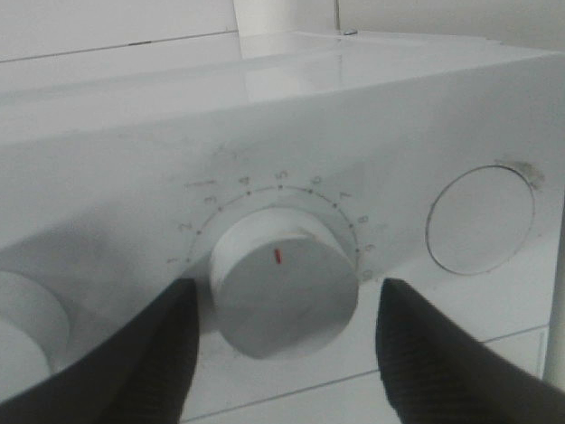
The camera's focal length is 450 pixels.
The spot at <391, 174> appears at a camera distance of 12.1 centimetres.
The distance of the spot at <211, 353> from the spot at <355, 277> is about 4.9 centimetres.
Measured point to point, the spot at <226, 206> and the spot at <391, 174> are 4.5 centimetres apart.
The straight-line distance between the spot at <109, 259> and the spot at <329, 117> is 6.6 centimetres.
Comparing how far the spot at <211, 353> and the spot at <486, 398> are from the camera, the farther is the spot at <211, 353>.
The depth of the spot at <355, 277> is 11.4 centimetres.
